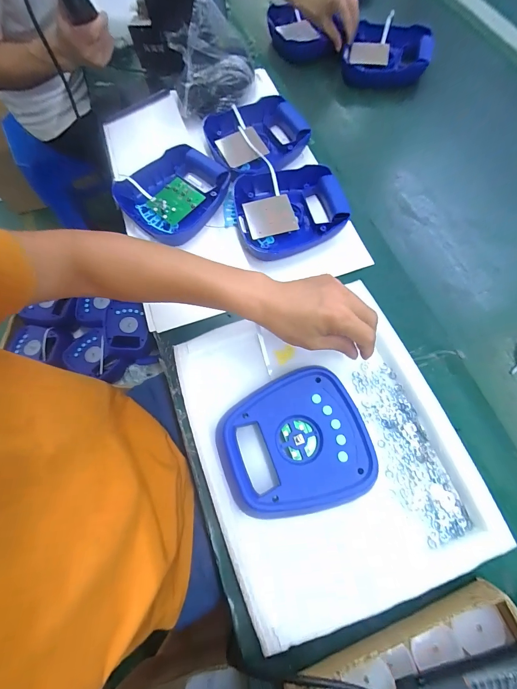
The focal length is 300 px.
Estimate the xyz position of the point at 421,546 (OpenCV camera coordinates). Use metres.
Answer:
(0.182, 0.225, 0.336)

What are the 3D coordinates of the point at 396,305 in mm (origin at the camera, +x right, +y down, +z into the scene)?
(220, -62, 482)

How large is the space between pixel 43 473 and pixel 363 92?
93.6 cm

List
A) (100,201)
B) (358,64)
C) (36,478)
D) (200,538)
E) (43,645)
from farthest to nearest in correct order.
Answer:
1. (100,201)
2. (358,64)
3. (200,538)
4. (36,478)
5. (43,645)

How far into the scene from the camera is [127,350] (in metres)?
0.899

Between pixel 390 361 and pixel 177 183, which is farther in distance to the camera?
pixel 177 183

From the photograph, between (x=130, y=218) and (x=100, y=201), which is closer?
(x=130, y=218)

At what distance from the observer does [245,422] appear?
365 mm

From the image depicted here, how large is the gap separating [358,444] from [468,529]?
151mm

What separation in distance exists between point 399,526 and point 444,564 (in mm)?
51

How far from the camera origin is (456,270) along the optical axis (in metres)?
0.496

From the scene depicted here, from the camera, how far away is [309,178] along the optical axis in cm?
52.9

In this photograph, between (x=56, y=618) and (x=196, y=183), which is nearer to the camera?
(x=56, y=618)

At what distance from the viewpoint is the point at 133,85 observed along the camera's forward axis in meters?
0.721

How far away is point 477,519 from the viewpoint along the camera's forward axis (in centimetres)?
34.0

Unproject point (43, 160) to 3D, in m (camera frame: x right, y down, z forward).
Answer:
(-0.709, -0.609, 0.995)

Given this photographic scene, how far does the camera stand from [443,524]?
34.5 centimetres

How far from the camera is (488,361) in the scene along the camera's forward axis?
1.439ft

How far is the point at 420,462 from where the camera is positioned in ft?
1.221

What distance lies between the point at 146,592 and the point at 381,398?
1.262 ft

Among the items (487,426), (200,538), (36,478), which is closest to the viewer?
(36,478)

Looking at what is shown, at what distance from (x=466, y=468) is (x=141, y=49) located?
3.362ft

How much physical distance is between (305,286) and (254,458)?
22.6 centimetres
